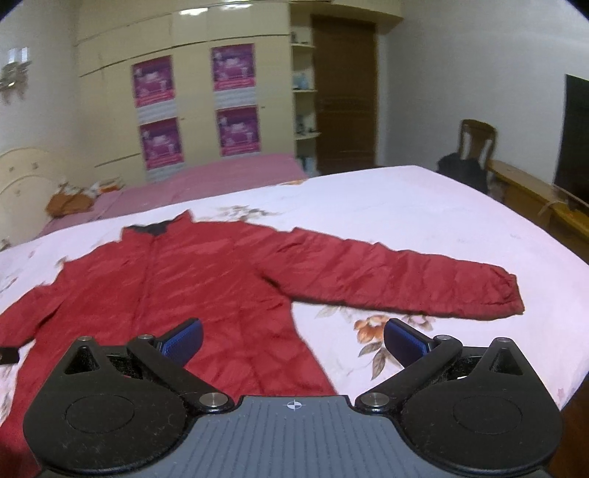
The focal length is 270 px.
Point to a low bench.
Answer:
(533,198)

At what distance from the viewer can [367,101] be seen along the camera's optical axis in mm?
2887

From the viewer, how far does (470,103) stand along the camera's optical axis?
5.680 feet

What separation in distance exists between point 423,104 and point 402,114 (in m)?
0.426

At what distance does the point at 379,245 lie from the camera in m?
0.473

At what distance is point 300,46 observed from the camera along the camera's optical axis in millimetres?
2127

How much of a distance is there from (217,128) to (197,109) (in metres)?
0.262

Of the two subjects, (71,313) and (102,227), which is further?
(102,227)

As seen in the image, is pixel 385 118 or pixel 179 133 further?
pixel 385 118

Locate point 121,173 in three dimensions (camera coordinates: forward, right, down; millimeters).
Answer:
(2206, -1687, -806)

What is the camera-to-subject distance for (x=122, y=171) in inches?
86.63

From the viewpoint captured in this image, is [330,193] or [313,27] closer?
[330,193]

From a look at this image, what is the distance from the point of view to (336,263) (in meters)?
0.447

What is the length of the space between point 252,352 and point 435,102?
2.826 meters

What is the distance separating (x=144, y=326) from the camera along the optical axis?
0.337 m

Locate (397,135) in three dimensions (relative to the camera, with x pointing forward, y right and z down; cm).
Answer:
(294.4, 121.8, -145.6)

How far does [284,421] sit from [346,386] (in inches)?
9.63

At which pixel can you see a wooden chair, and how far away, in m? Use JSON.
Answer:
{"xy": [475, 146], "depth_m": 1.827}

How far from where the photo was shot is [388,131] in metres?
3.097
